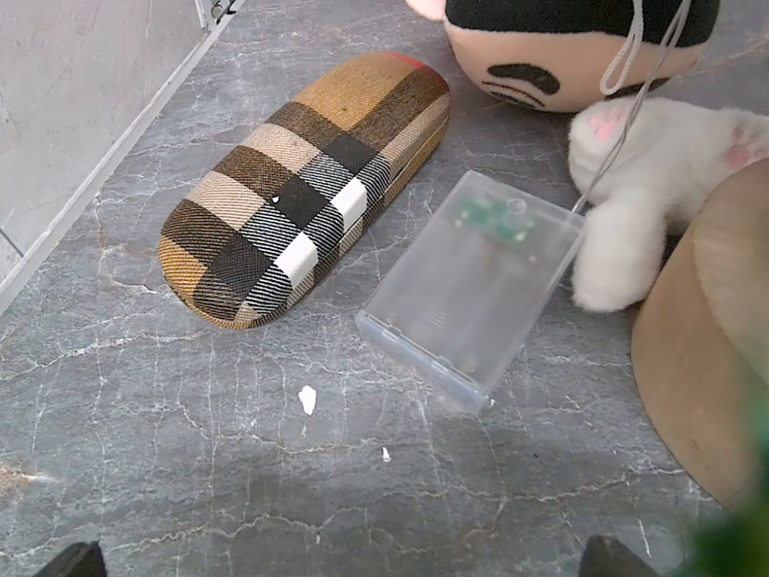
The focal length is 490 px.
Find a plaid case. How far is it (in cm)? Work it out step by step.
Location: (286, 203)
Edge pixels: (254, 131), (359, 236)
Size in pixels = sqrt((359 - 254)^2 + (236 - 131)^2) = 148 px
True size: about 6.2 cm
Depth = focal length * true size / size in pixels = 490 * 6.2 / 148 = 20.5 cm
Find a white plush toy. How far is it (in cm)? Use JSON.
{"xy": [688, 145], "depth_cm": 18.1}
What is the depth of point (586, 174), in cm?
19.3
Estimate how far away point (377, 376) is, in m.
0.18
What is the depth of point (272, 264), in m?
0.18
